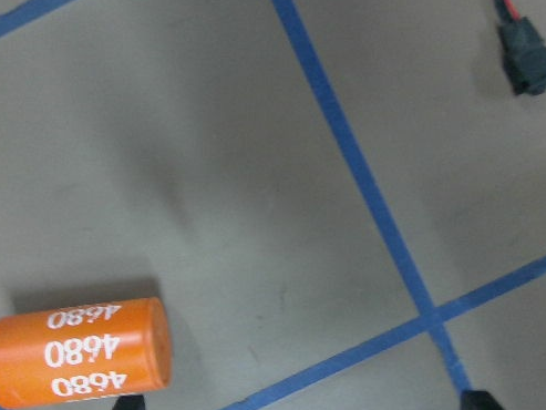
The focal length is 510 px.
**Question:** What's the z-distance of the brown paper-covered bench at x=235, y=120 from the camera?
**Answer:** 27.1 centimeters

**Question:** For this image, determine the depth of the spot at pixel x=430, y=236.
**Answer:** 28.7 centimeters

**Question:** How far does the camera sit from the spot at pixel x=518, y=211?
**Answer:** 28.9 centimeters

